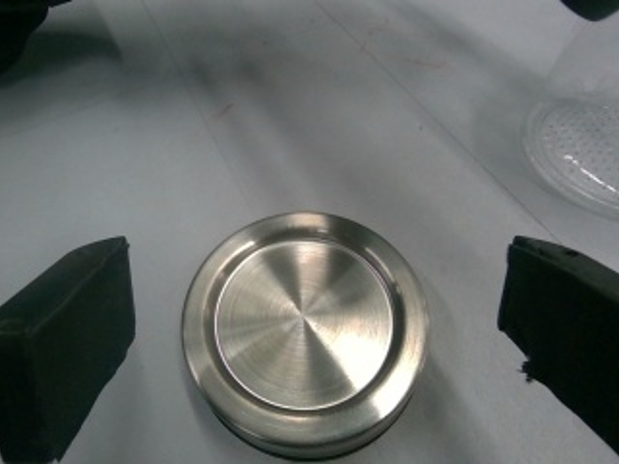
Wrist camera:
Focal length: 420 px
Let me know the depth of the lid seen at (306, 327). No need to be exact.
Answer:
121 mm
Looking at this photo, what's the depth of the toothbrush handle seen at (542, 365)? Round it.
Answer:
I can't spot any toothbrush handle.
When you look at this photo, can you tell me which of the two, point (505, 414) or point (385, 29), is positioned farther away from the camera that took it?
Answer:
point (385, 29)
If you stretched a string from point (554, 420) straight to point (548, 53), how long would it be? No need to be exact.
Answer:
175 mm
